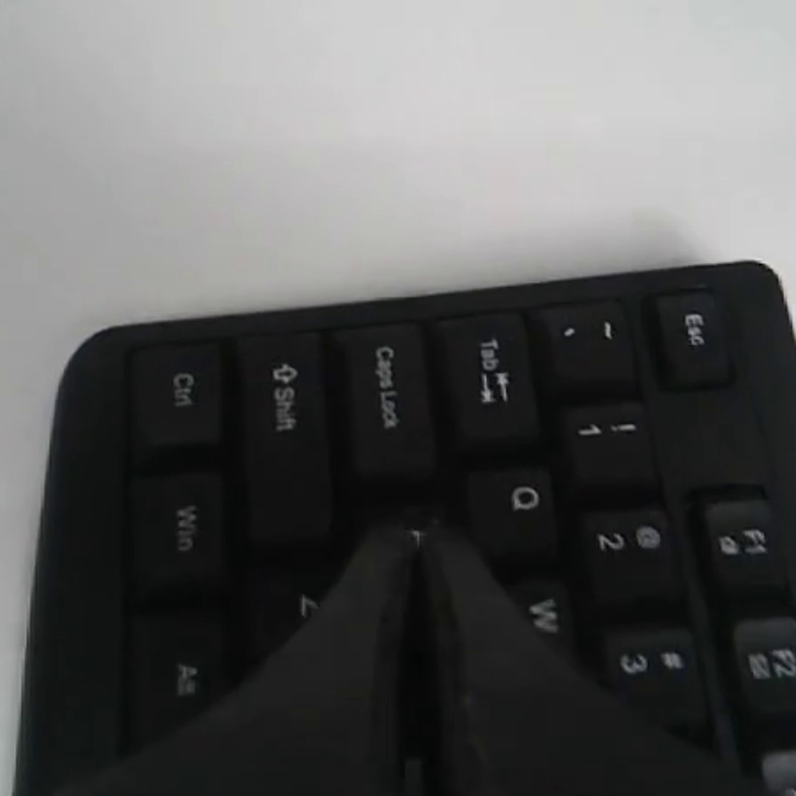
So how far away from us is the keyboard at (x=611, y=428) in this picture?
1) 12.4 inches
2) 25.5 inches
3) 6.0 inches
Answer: 3
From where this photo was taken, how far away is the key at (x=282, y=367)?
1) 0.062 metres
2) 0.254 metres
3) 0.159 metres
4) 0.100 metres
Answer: 3
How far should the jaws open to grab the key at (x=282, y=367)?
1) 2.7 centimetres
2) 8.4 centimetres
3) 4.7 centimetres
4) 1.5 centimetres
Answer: 4
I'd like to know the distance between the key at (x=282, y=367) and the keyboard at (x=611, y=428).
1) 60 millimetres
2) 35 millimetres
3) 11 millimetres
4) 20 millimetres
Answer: 1
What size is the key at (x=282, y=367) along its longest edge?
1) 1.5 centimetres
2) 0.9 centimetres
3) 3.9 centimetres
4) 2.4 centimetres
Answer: 3
